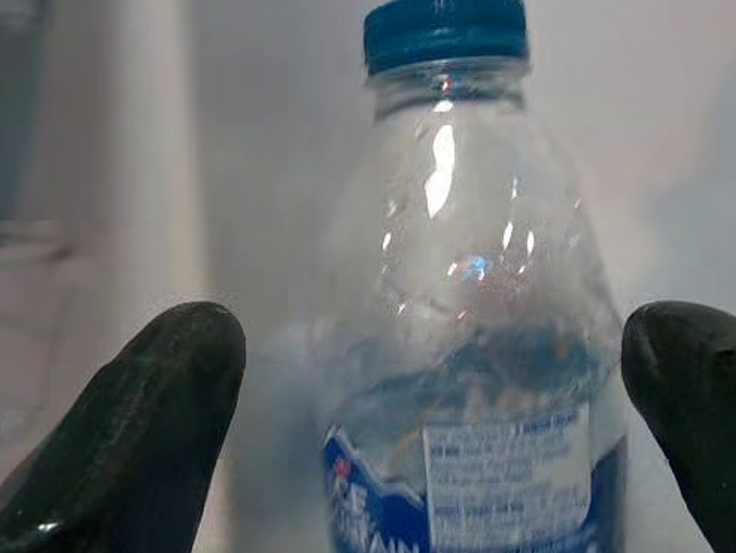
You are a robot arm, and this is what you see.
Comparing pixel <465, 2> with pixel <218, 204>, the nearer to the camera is pixel <465, 2>.
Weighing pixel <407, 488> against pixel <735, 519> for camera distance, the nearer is pixel <735, 519>.
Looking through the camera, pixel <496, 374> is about 94 millimeters away.
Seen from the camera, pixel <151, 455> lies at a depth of 65 millimeters.
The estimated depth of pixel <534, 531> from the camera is 93 millimeters.
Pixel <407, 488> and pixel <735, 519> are 46 millimeters apart.
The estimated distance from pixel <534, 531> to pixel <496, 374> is 25 millimeters.
